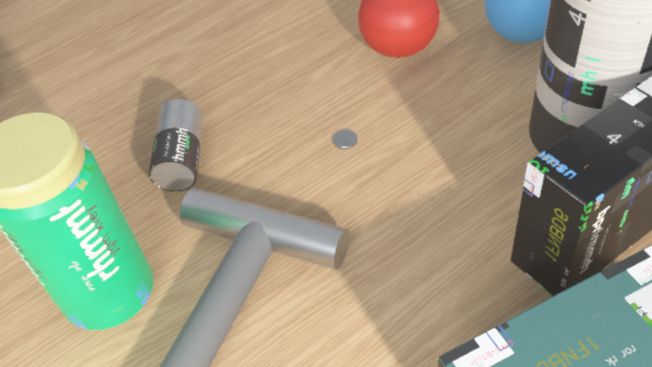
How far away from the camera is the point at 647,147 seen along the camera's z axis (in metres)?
0.381

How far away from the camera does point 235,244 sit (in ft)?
1.483

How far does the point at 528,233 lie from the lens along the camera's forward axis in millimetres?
418

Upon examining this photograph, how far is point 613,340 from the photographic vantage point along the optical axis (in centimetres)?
33.1

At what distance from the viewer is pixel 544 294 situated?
0.435 m

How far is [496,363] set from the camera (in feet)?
1.080

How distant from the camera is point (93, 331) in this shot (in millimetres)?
449

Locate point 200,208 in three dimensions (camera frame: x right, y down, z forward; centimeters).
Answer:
(-8.2, 1.7, 47.3)

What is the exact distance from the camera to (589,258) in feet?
1.354

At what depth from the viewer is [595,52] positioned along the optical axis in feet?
1.381
